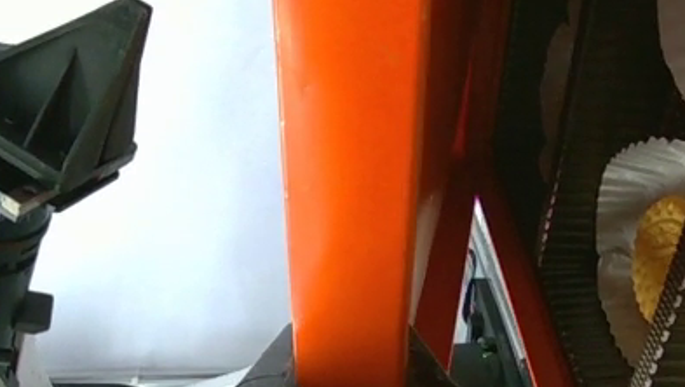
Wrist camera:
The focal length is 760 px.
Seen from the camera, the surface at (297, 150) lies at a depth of 3 in.
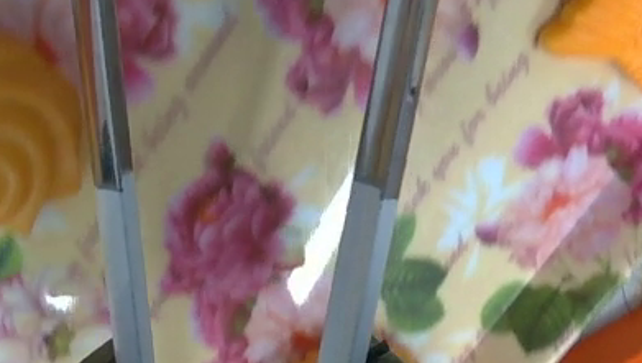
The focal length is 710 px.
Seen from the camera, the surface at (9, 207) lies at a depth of 5 in.
